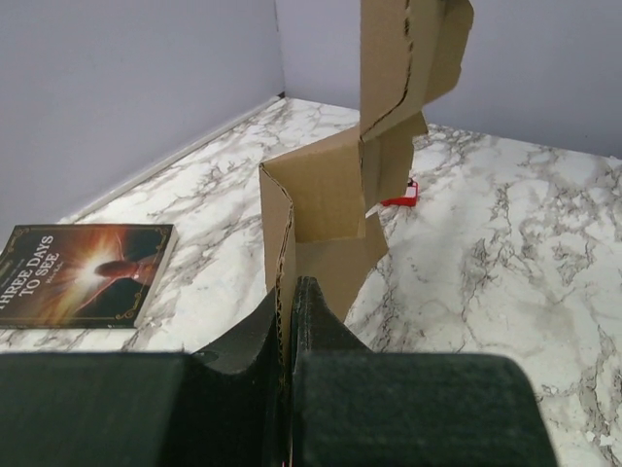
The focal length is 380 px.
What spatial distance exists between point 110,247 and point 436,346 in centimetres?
38.7

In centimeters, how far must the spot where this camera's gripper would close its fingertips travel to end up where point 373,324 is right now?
24.5

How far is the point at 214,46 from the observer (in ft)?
2.268

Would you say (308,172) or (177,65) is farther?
(177,65)

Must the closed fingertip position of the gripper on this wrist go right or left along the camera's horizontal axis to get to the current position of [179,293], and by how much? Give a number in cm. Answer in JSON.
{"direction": "left", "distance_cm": 14.1}

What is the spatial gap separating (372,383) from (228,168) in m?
0.621

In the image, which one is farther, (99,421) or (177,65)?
(177,65)

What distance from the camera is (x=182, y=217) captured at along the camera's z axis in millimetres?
525

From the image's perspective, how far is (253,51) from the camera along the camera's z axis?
2.564 feet

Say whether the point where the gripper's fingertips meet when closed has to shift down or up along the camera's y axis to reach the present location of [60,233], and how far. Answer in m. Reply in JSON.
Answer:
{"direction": "up", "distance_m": 0.026}

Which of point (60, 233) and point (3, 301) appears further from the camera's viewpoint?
point (60, 233)

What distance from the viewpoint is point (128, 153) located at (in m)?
0.612

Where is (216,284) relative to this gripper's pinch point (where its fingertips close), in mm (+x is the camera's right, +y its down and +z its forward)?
(-103, 33, 276)

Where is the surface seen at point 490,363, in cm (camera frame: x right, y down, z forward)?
(1.6, 1.1, 3.3)

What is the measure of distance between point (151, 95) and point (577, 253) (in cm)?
64.7

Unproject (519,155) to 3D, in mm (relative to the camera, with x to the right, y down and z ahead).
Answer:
(334, -136, 617)

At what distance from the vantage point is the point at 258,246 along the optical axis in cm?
47.1

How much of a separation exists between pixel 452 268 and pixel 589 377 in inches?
6.26

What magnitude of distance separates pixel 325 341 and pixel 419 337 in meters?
0.303

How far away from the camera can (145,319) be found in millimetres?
392

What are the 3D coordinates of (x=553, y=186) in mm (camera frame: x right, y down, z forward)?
(345, -76, 546)

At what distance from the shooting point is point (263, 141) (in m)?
0.693

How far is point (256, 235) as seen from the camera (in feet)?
1.600

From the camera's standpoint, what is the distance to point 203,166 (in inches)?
24.89

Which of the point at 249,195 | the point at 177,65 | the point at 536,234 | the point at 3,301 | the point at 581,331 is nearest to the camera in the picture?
the point at 581,331

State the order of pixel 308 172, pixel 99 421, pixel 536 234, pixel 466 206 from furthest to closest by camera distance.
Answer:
pixel 466 206 > pixel 536 234 > pixel 308 172 > pixel 99 421

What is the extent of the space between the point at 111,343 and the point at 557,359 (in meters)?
0.418
